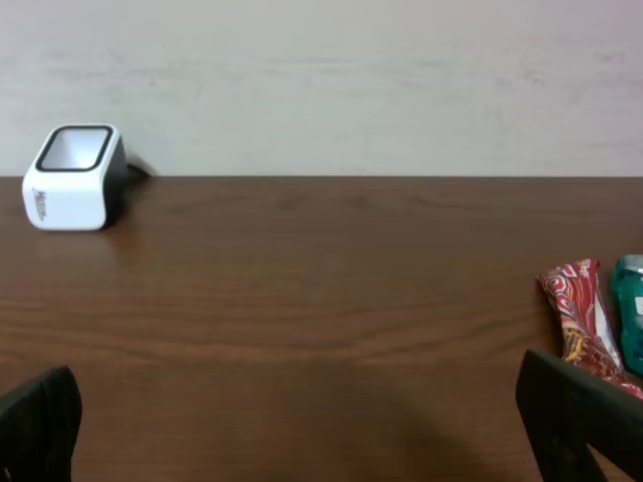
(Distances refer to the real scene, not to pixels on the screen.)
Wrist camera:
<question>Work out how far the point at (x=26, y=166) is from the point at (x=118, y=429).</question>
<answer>Approximately 0.483 meters.</answer>
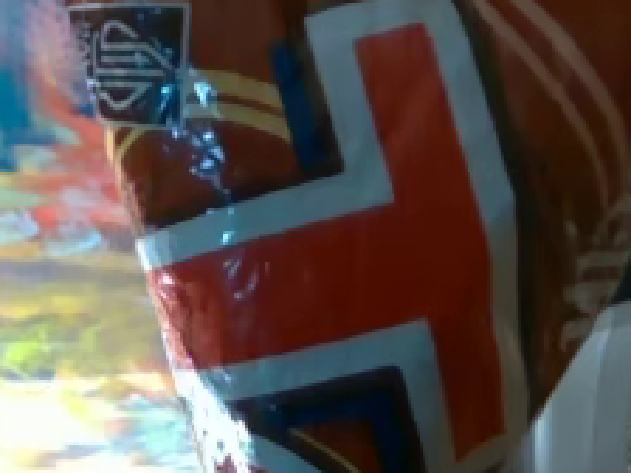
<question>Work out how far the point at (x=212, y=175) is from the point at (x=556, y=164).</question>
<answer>Approximately 0.026 meters.</answer>
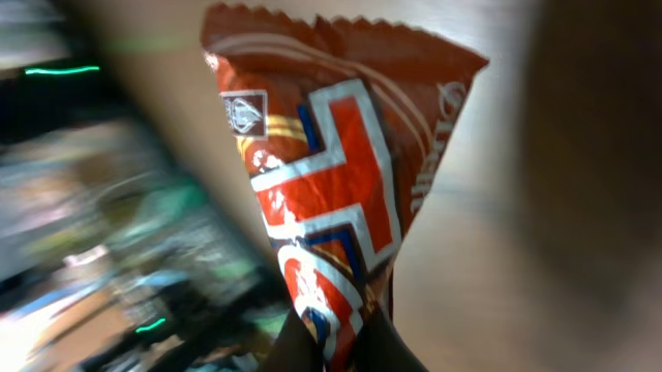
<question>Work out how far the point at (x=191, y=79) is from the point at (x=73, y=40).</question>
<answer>Approximately 0.186 meters.</answer>
